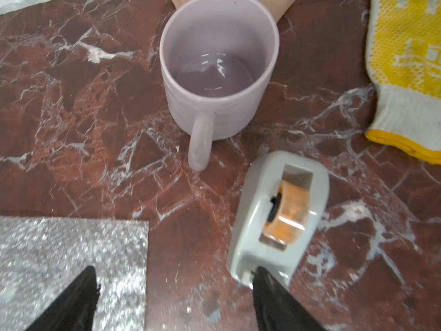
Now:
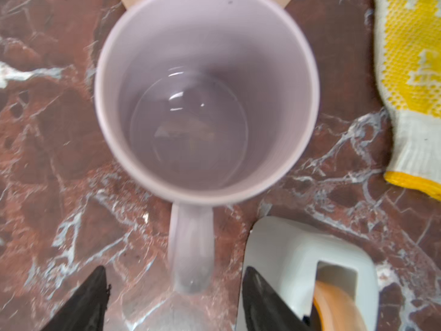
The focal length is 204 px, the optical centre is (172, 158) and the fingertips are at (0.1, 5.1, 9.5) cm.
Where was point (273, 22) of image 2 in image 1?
[259, 14]
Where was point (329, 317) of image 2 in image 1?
[286, 194]
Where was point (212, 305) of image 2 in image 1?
[218, 211]
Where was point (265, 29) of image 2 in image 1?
[255, 17]
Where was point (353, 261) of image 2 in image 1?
[312, 168]
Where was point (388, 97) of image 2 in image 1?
[373, 75]
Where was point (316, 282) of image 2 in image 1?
[282, 177]
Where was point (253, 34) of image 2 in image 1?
[250, 21]
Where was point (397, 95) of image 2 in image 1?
[380, 72]
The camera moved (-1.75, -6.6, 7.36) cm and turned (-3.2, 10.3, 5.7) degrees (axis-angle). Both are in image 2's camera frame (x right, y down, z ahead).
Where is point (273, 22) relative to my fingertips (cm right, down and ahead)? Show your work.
Same point in image 1: (259, 14)
Lens distortion: small
With the camera's turn undone = (259, 14) rotated by (3.2, -10.3, -5.7) degrees = (206, -2)
Parallax in x = 206 − 273 = -67 px
Pixels from centre = 206 − 172 = 34 px
Depth = (focal length × move right − pixels from centre × move ahead) / parallax = (204 × (-1.75) − 34 × 7.36) / (-67) = (-357 − 250.24) / (-67) = -607.24 / (-67) = 9.1 cm
Right of the camera ≈ 4.5 cm
Down from the camera ≈ -5.6 cm
From the fingertips = (right, down, depth) − fingertips = (4.5, -5.6, 9.1) − (0.1, 5.1, 9.5) = (4.4, -10.7, -0.4) cm
Between the fingers? no
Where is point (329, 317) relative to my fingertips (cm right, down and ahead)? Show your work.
Same point in image 1: (286, 194)
Lens distortion: small
With the camera's turn undone = (286, 194) rotated by (3.2, -10.3, -5.7) degrees = (243, 171)
Parallax in y = 171 − 317 = -146 px
Pixels from centre = 171 − 158 = 13 px
Depth = (focal length × move down − pixels from centre × move ahead) / parallax = (204 × (-6.6) − 13 × 7.36) / (-146) = (-1346.4 − 95.68) / (-146) = -1442.08 / (-146) = 9.9 cm
Right of the camera ≈ 7.6 cm
Down from the camera ≈ 7.2 cm
From the fingertips = (right, down, depth) − fingertips = (7.6, 7.2, 9.9) − (0.1, 5.1, 9.5) = (7.5, 2.1, 0.4) cm
Between the fingers? no
